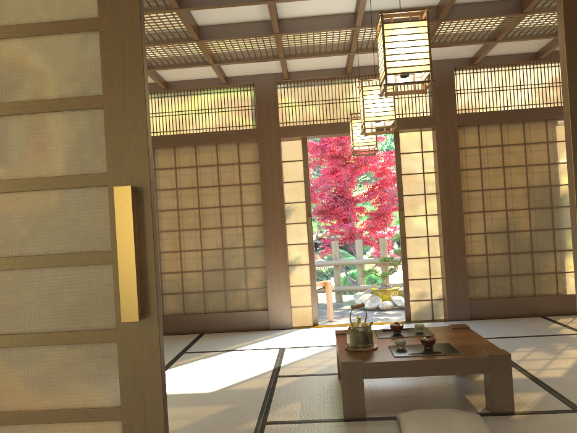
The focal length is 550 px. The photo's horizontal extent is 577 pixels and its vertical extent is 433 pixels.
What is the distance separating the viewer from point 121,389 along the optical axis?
124 centimetres

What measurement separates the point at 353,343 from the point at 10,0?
113 inches

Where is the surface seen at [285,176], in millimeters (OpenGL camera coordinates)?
(-34, 482, -6591)

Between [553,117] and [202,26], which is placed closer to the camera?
[202,26]

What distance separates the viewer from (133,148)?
1.25m

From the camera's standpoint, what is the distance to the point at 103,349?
49.5 inches

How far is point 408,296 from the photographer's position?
6479 mm

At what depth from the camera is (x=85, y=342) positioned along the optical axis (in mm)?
1254

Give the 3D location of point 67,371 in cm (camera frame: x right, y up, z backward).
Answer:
(-51, -36, -126)

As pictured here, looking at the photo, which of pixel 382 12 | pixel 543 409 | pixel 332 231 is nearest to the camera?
pixel 382 12

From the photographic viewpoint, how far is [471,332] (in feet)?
13.0

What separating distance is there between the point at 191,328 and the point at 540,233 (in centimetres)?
420

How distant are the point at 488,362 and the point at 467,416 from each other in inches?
15.6

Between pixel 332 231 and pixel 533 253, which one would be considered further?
pixel 332 231

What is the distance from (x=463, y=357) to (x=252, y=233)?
3615 millimetres

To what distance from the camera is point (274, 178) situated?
639 cm

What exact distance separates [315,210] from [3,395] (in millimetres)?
8463

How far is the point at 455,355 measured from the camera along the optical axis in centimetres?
331

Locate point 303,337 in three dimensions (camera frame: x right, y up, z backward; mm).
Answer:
(160, -1286, -5806)

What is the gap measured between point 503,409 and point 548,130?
4.14 meters

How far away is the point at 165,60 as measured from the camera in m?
5.60

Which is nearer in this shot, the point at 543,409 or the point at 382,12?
the point at 382,12

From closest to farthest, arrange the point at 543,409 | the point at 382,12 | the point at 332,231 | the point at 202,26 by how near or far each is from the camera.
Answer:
the point at 382,12 → the point at 543,409 → the point at 202,26 → the point at 332,231
